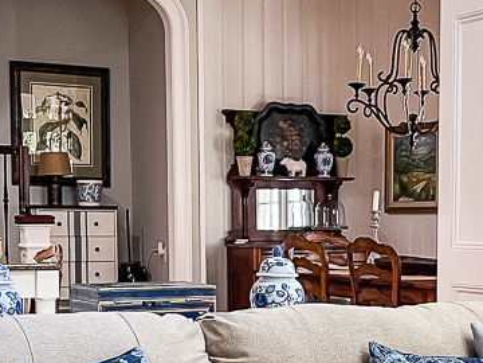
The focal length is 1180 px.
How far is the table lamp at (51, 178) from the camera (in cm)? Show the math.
Opposite edges: (53, 151), (53, 205)
Real size ≈ 38.8 cm
Apparent size = 205 − 151 = 54 px
Distance from the camera = focal length × real size / apparent size = 1180 × 38.8 / 54 = 847.9 cm
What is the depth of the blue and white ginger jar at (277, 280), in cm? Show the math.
Opposite edges: (277, 244), (277, 308)
Real size ≈ 16.6 cm
Apparent size = 308 − 244 = 64 px
Distance from the camera = focal length × real size / apparent size = 1180 × 16.6 / 64 = 306.1 cm
